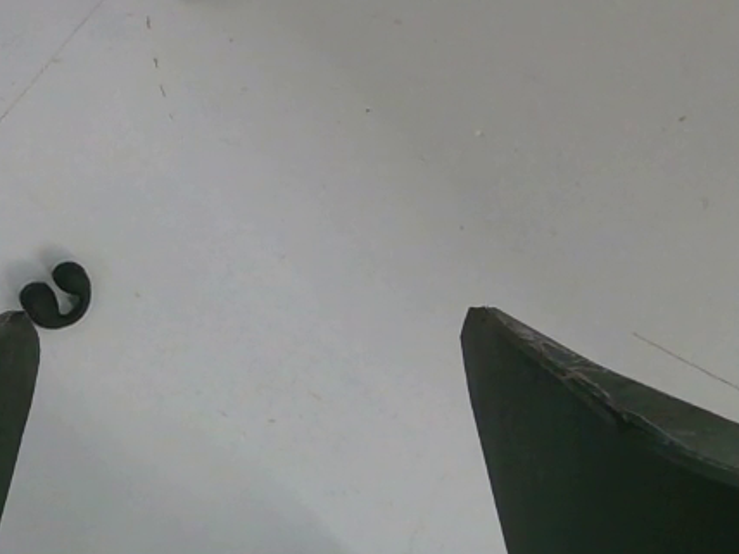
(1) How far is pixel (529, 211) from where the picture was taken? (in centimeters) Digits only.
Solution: 30.1
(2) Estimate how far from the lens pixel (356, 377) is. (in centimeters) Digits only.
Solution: 29.7
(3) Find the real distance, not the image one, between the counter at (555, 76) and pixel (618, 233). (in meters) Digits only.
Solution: 0.066
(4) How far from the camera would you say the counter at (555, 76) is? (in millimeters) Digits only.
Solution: 298
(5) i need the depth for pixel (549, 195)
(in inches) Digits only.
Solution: 11.9
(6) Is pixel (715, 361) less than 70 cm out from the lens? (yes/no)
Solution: yes
